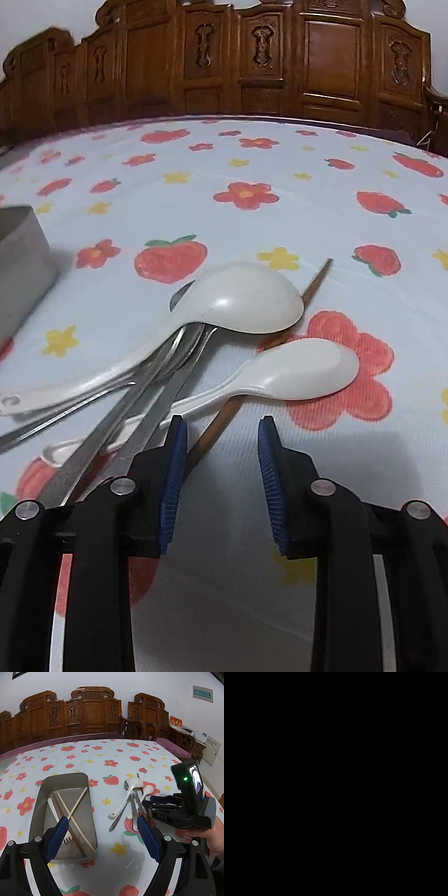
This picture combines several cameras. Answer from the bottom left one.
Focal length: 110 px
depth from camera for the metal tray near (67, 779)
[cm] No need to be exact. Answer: Close to 27 cm.
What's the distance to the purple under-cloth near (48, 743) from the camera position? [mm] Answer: 905 mm from the camera.
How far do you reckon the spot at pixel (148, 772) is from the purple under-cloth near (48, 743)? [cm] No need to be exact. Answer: Straight line: 103 cm.
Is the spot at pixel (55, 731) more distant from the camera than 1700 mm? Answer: no
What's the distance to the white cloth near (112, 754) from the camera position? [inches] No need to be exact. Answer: That's 19 in.
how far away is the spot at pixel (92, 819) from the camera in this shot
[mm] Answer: 228 mm.
